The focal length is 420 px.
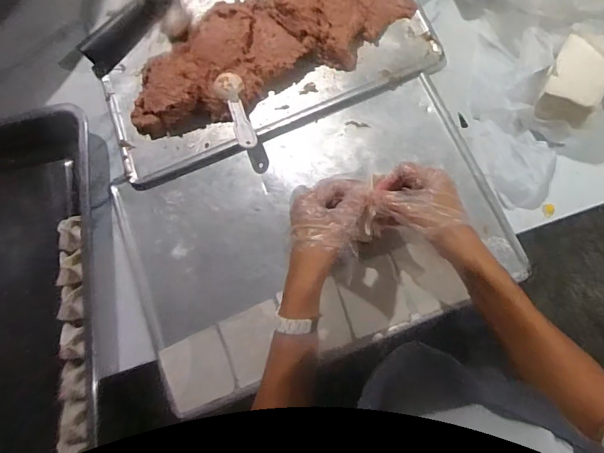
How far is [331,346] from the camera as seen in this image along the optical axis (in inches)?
19.38

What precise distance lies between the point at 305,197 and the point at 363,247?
117mm

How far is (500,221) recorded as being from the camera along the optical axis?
487mm

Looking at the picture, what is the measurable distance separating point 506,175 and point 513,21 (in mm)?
201

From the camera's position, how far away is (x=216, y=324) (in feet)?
1.759

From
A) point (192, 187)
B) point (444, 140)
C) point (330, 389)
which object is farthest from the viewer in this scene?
point (192, 187)

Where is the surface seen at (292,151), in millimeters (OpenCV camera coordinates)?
(-12, -101, 571)

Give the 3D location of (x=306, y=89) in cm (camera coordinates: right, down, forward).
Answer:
(0.7, -18.7, 58.1)

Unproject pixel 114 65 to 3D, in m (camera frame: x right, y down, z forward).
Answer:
(-0.280, -0.241, 0.655)

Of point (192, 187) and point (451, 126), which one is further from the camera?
point (192, 187)

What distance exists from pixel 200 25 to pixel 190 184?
0.679 ft

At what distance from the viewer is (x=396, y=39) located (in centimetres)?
56.7

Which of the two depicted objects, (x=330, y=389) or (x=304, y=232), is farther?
(x=330, y=389)

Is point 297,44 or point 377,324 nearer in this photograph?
point 377,324

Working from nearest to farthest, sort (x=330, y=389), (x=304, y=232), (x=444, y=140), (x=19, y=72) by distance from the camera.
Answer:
1. (x=304, y=232)
2. (x=330, y=389)
3. (x=444, y=140)
4. (x=19, y=72)

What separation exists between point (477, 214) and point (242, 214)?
0.298 m

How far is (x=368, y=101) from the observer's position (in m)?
0.561

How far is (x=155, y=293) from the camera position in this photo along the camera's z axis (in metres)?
0.554

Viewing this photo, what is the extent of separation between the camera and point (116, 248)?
23.14 inches

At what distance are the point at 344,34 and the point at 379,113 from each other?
0.113 m

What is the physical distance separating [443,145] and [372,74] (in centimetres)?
13.8

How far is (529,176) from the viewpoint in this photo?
0.481 metres

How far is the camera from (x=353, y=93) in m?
0.566
